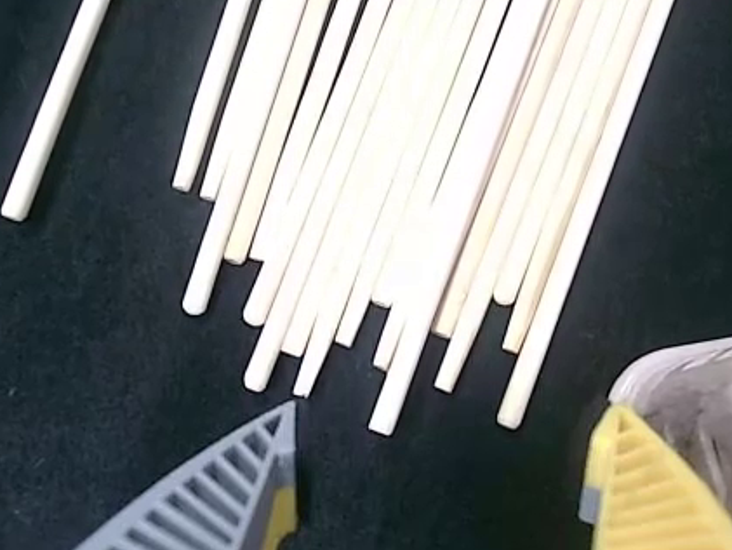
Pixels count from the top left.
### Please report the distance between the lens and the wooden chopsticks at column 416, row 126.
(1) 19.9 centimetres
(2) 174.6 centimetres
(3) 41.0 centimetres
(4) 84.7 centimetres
1

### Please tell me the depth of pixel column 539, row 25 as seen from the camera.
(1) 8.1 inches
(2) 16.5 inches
1

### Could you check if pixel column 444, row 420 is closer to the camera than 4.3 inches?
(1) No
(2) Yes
1

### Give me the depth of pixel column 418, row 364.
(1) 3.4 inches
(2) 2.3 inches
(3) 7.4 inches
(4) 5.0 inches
3

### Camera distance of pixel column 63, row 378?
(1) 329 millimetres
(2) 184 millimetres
2

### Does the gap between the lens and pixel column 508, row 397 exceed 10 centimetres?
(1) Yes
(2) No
1

